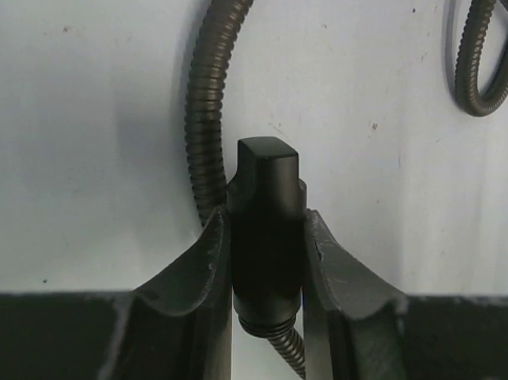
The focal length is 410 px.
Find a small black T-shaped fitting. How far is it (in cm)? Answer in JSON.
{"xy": [267, 191], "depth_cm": 11.8}
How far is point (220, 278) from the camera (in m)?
0.09
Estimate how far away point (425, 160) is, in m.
0.27
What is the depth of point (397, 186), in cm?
25.6
